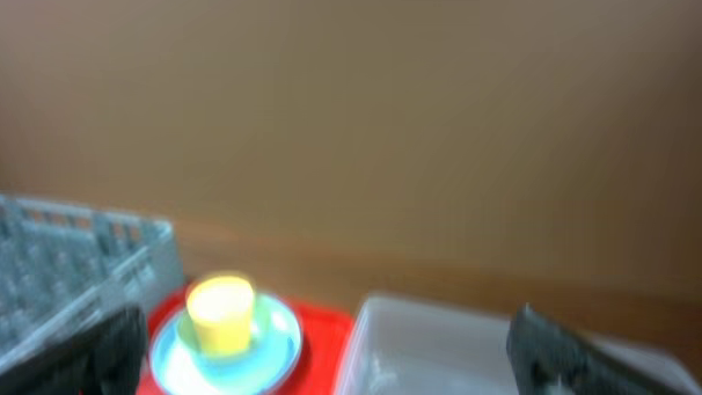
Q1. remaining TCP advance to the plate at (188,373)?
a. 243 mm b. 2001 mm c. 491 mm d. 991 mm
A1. a

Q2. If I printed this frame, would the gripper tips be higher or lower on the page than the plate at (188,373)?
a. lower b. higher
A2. b

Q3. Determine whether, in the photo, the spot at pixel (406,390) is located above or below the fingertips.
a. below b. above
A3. a

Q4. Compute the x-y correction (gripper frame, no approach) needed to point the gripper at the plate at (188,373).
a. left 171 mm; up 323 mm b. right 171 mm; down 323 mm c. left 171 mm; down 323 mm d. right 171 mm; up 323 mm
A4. c

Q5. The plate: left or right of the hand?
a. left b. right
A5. a

